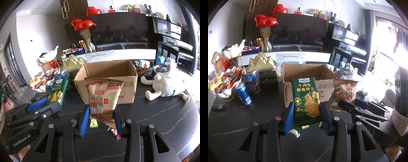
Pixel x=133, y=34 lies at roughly 1231 millimetres from the camera.
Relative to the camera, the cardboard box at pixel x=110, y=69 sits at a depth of 387 millimetres.
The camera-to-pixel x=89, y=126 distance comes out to 276 millimetres.
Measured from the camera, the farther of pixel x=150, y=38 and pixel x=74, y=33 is pixel x=74, y=33.
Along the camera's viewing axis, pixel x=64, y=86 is 139 millimetres out.
